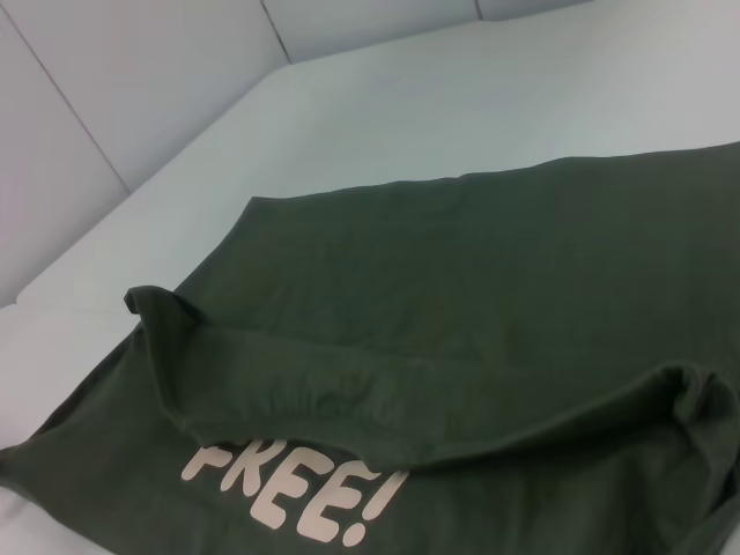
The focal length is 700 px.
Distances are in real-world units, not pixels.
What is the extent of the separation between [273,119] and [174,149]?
0.167 m

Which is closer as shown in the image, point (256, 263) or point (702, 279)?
point (702, 279)

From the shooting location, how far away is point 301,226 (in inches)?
27.40

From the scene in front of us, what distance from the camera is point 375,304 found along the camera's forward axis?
536 mm

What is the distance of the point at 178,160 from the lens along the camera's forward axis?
1032 millimetres

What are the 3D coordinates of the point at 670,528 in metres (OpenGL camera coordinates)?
(0.126, -0.107, -0.304)

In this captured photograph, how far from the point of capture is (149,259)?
0.789 meters

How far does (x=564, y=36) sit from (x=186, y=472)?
63.6 cm

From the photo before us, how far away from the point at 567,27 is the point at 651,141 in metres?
0.330

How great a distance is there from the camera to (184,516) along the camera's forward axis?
1.430 ft

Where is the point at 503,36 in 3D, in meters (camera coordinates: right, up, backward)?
(0.161, 0.310, -0.896)

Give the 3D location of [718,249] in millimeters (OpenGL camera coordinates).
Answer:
(210, 19, -435)

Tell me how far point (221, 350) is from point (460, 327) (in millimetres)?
212

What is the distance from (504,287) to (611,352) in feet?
0.340

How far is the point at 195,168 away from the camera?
38.25 inches

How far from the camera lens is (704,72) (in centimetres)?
61.8

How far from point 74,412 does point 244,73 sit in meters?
0.717

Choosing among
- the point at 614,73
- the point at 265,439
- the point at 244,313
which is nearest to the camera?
the point at 265,439

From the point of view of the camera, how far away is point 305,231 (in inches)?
26.89

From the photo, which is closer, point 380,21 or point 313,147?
point 313,147

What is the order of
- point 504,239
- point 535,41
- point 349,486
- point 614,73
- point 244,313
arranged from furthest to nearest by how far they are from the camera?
point 535,41
point 614,73
point 244,313
point 504,239
point 349,486

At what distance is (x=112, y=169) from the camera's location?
0.983m

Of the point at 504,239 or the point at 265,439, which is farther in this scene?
the point at 504,239
